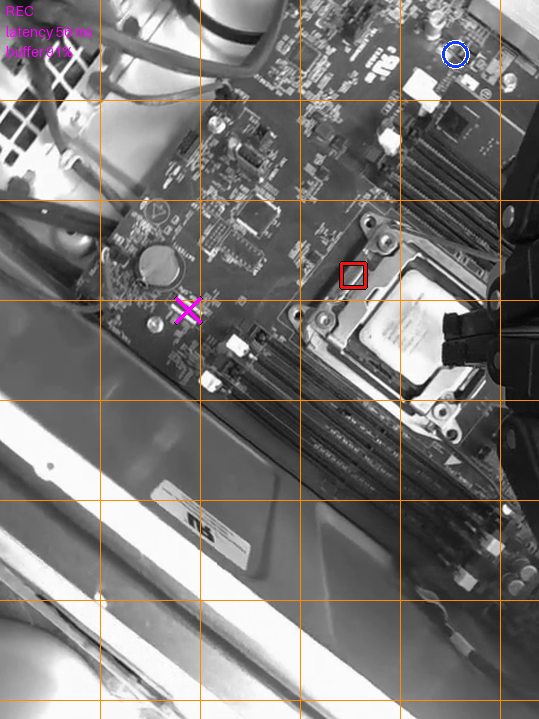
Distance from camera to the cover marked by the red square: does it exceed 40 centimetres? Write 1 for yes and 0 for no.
0
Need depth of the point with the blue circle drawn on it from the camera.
22.8 centimetres
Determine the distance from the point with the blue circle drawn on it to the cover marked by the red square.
11.8 centimetres
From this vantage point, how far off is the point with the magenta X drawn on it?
23.4 centimetres
